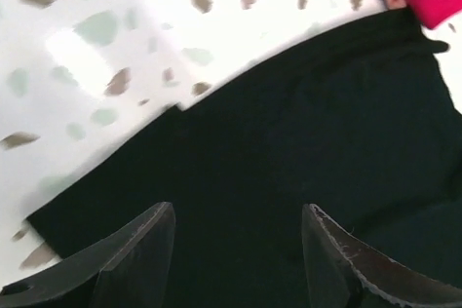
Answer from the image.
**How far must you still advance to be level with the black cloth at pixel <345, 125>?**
15.6 centimetres

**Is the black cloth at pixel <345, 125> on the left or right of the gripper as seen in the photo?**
Right

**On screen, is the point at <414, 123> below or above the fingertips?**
Above

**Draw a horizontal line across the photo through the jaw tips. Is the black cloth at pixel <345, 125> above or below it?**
Above

